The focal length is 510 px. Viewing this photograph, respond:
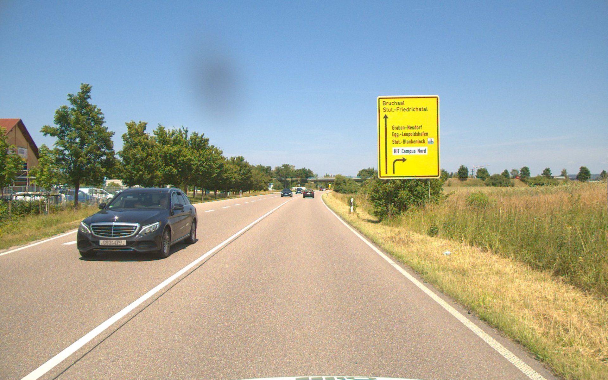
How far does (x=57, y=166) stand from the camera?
131 feet

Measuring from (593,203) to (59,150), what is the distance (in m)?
31.2

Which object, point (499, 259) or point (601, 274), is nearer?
point (601, 274)

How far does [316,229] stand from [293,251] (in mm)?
6463

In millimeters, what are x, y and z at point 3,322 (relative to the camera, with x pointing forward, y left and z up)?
(5725, 3414, -1442)

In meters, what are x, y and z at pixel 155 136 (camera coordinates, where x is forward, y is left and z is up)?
(53.73, 16.06, 5.04)

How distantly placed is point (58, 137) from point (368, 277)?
102ft

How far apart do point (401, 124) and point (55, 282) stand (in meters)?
17.4

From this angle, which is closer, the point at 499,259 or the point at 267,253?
the point at 499,259

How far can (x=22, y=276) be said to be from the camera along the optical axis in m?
8.62

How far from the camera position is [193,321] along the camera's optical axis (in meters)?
5.86

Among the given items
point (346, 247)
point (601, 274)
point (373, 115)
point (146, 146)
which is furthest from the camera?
point (146, 146)

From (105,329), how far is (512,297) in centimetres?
519

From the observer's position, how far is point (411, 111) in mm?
22804

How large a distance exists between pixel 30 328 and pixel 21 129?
79569 mm

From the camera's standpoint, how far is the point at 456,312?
6.40m

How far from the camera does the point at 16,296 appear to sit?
7024 millimetres

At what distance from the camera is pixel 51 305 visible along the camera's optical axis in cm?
659

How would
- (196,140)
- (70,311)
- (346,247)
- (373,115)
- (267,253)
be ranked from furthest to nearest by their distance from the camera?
1. (196,140)
2. (373,115)
3. (346,247)
4. (267,253)
5. (70,311)

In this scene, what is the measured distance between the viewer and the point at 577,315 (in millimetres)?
5952

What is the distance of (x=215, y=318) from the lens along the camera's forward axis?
5.91 meters

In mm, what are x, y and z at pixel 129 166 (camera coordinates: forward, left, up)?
(43506, 15287, 1678)

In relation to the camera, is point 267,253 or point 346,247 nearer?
point 267,253
